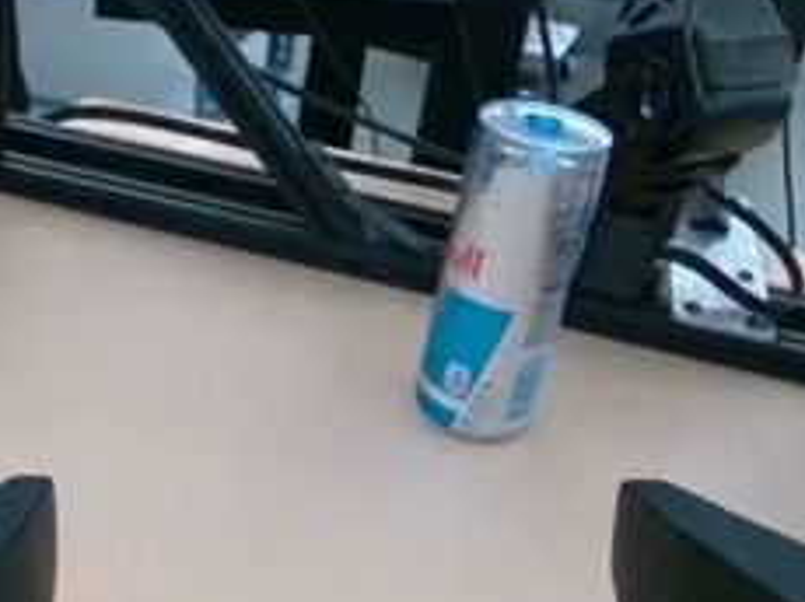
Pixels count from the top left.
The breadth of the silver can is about 5.2 cm.
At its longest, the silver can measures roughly 14.6 cm.
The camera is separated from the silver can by 45.0 cm.
